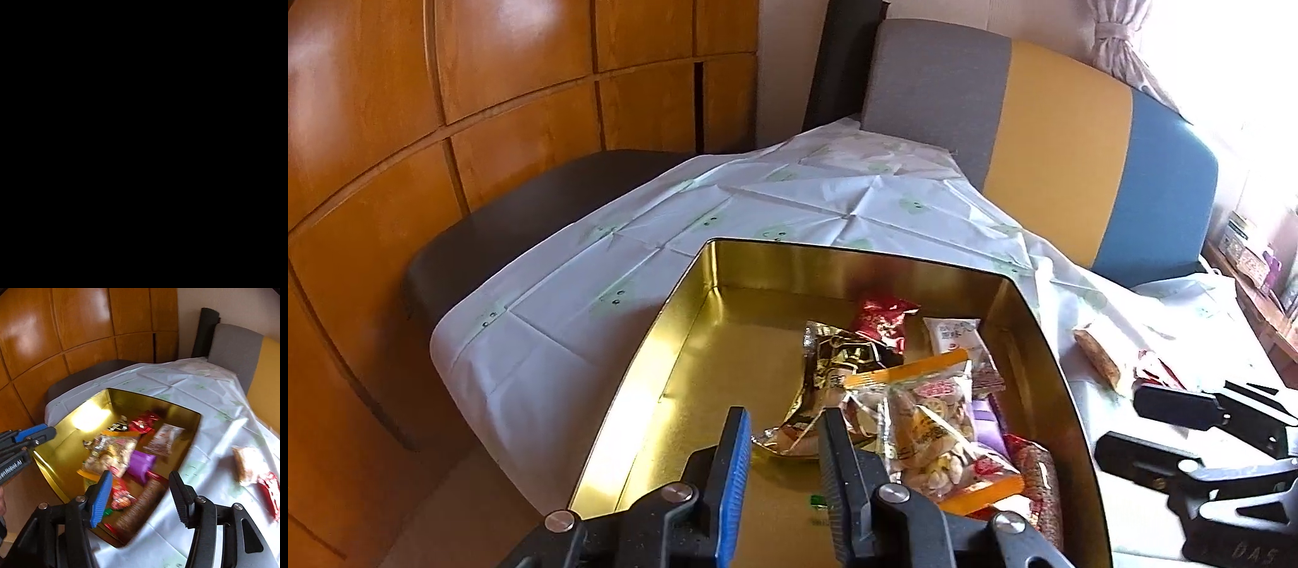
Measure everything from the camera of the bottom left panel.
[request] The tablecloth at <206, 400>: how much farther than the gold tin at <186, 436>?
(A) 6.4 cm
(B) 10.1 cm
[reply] (B)
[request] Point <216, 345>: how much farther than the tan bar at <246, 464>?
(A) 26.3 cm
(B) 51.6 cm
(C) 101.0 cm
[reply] (B)
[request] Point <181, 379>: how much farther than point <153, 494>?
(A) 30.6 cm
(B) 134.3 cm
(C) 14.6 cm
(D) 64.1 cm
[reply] (A)
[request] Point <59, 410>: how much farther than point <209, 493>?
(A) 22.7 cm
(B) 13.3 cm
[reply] (A)
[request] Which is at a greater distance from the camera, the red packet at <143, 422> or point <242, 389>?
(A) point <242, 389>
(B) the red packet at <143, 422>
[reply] (A)
